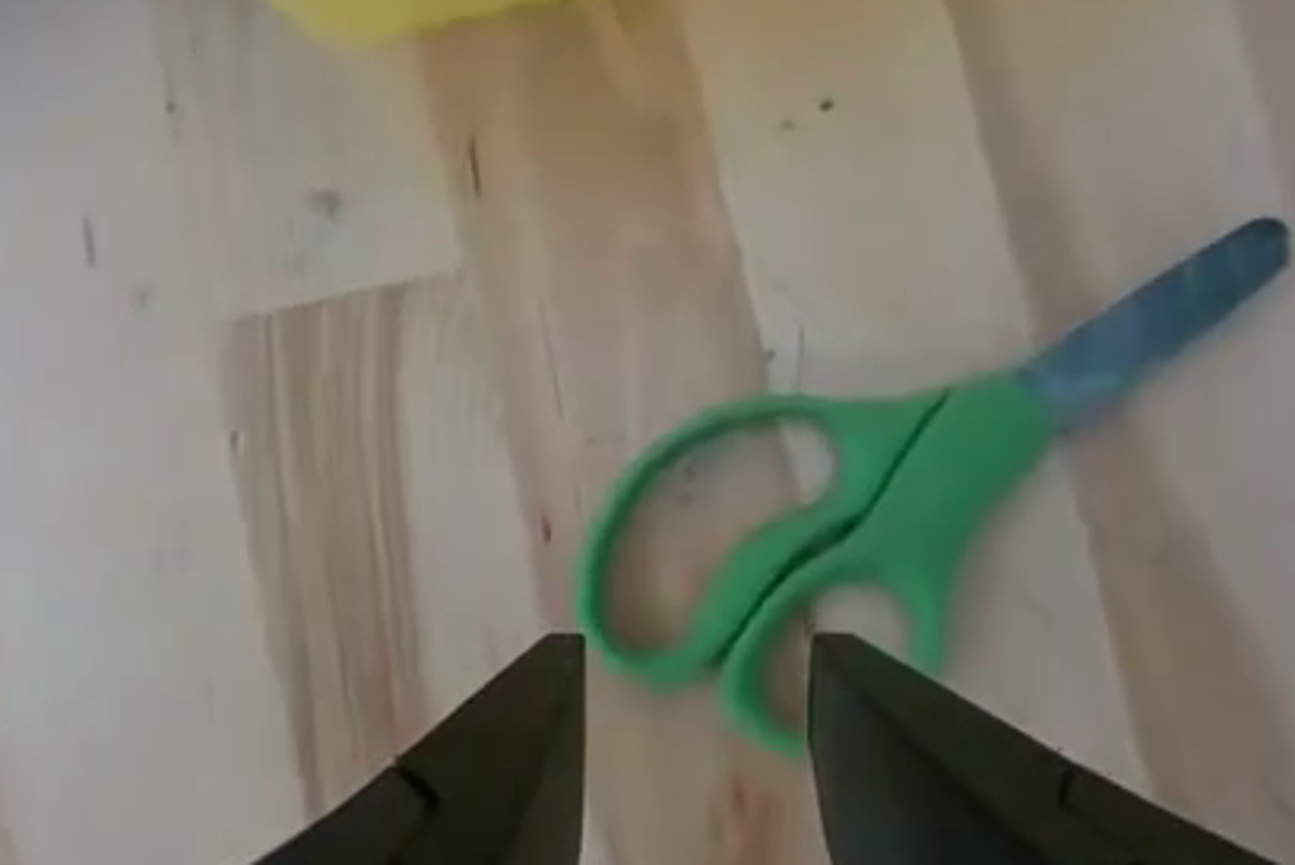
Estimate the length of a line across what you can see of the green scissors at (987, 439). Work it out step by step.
Real size ≈ 13.0 cm
Edges: (615, 665), (1287, 258)
Size in pixels = √((1287 - 615)² + (665 - 258)²) = 786 px
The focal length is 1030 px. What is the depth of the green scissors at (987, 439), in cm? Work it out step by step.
Depth = focal length × real size / size in pixels = 1030 × 13.0 / 786 = 17.0 cm
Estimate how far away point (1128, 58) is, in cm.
17.3
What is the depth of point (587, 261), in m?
0.171
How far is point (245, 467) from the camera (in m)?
0.169
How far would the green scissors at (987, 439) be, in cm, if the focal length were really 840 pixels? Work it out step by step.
Depth = focal length × real size / size in pixels = 840 × 13.0 / 786 = 13.9 cm
